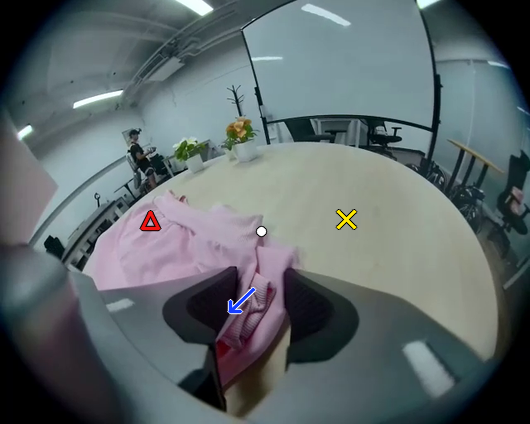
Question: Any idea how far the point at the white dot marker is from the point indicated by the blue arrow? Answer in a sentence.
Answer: A string stretched from the point at the white dot marker to the point indicated by the blue arrow would measure 0.085 metres.

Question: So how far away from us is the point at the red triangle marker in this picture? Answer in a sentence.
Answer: The depth at the point at the red triangle marker is 0.159 metres.

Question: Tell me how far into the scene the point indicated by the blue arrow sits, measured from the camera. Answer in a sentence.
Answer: The point indicated by the blue arrow has a depth from the camera of 0.082 metres.

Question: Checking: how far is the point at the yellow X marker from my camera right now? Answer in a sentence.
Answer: The point at the yellow X marker lies at roughly 0.143 metres from the camera.

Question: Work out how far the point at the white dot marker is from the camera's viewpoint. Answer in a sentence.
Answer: The camera is separated from the point at the white dot marker by 0.142 metres.

